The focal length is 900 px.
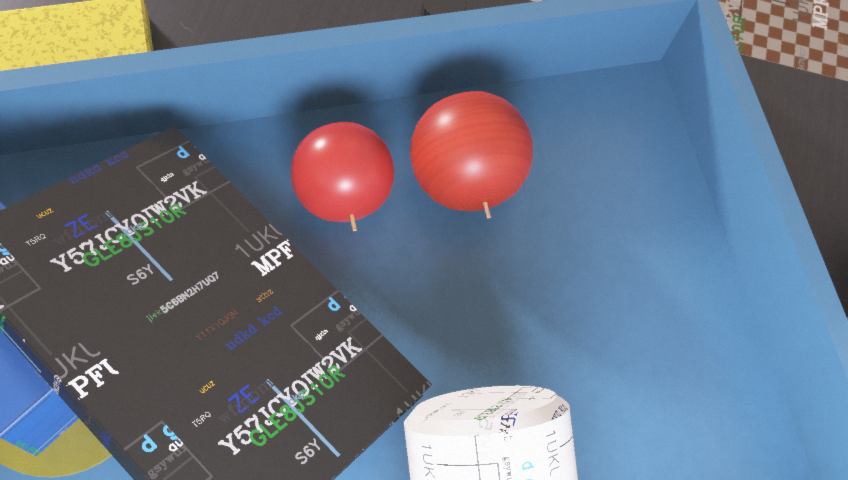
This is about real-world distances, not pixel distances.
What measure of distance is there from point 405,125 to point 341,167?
100 millimetres

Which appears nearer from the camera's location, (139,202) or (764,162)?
(139,202)

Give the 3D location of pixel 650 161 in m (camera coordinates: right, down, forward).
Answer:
(0.158, -0.055, 0.627)

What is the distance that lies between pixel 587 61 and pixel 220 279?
30.6 cm

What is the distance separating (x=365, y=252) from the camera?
582mm

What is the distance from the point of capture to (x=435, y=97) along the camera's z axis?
2.069 ft

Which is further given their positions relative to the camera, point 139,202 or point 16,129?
point 16,129

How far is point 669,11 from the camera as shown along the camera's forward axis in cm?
60.1

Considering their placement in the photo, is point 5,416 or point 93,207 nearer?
point 5,416

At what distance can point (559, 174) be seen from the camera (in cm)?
61.7

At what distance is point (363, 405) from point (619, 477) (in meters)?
0.169

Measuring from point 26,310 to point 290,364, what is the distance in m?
0.135

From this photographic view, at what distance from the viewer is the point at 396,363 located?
1.673 feet

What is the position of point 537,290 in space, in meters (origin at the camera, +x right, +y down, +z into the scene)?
(0.073, 0.033, 0.583)

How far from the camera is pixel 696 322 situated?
0.585 meters

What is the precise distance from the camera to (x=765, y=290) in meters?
0.572

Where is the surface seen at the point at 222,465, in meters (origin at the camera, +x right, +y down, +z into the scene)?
(-0.098, 0.110, 0.440)

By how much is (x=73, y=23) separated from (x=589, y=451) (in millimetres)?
433

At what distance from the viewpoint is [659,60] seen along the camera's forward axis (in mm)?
660

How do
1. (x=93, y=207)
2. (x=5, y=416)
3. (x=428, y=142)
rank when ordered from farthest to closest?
(x=428, y=142) → (x=93, y=207) → (x=5, y=416)

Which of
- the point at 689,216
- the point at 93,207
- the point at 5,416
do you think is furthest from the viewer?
the point at 689,216

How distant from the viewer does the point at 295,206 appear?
58.9 centimetres

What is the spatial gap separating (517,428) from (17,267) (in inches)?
10.46
